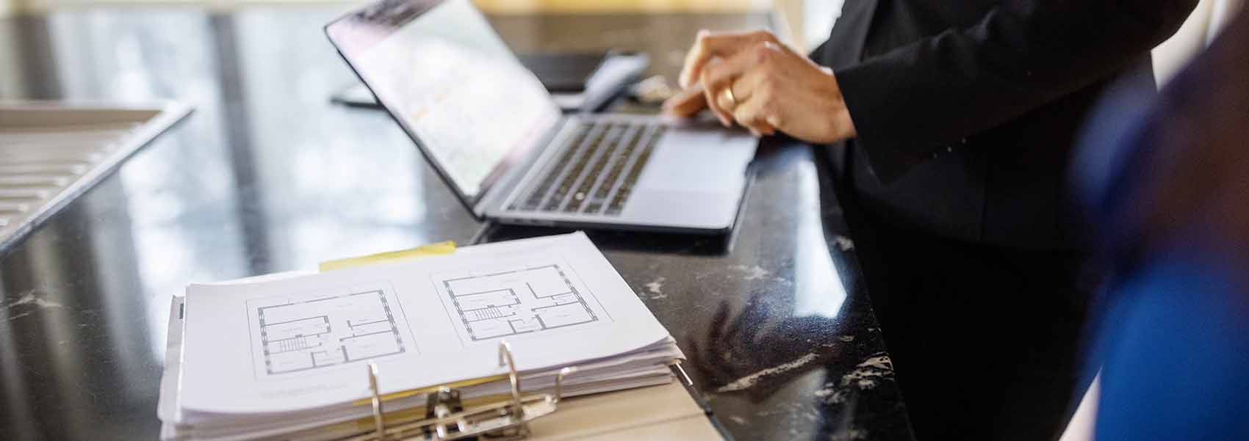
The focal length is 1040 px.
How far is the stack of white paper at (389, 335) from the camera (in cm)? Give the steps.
Edges: (158, 413), (676, 341)
Real size: about 35.4 cm
Size in the image = sqrt((676 - 158)^2 + (413 - 341)^2) = 523 px
Depth = focal length * real size / size in the image = 1040 * 35.4 / 523 = 70.4 cm
